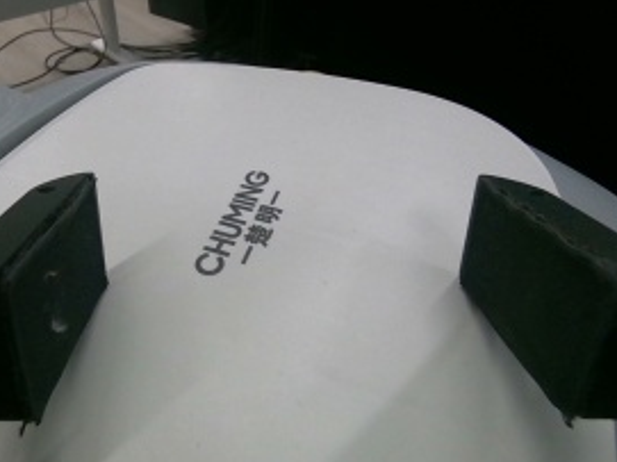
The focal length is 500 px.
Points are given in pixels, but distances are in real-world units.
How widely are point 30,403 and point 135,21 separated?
237.5cm

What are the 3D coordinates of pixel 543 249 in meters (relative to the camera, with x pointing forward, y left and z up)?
(0.082, -0.036, -0.003)

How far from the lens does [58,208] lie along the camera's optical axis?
7.7 cm

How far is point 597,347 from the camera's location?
2.85 inches

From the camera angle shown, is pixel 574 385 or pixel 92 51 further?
pixel 92 51

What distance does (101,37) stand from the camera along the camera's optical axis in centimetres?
198.7

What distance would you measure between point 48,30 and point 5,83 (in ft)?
1.389

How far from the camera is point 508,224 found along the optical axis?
0.089m

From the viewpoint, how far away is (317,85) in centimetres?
18.3

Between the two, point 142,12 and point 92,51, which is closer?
point 92,51

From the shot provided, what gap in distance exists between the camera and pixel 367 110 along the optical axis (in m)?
0.175

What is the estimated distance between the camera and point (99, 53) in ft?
6.257

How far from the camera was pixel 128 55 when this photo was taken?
1896mm

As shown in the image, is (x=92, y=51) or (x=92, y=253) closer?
(x=92, y=253)

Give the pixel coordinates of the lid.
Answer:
(283,283)

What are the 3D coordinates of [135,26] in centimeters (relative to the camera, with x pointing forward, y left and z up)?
(208.7, 76.6, 90.9)

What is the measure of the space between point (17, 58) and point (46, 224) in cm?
219.9

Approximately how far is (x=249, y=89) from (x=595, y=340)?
13.5 cm
